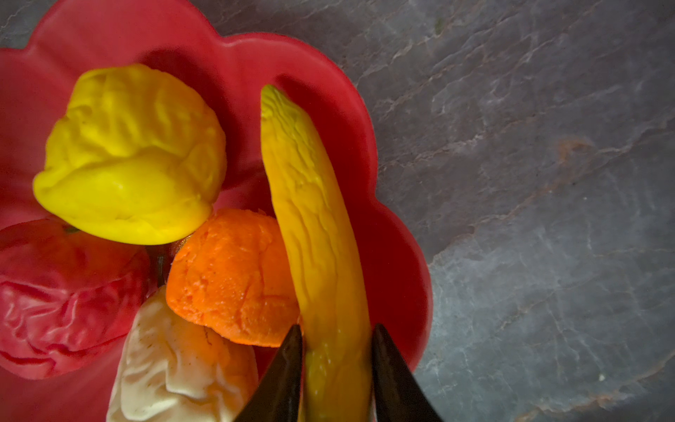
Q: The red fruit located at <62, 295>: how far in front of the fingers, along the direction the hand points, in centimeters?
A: Looks like 1 centimeter.
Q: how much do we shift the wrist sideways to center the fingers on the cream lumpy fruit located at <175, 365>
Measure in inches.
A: Estimate: 3 inches to the left.
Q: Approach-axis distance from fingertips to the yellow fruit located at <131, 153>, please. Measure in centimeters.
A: Looks like 2 centimeters.
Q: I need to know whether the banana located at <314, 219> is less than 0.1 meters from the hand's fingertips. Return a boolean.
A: true
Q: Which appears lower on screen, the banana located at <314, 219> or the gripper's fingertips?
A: The gripper's fingertips are lower in the image.
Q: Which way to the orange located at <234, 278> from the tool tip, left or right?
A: I'm going with left.
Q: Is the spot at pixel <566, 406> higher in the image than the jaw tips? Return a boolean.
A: False.
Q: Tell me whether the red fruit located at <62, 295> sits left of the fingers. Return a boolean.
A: true
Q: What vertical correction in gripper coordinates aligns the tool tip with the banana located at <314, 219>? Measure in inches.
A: You'd move 2 inches up.
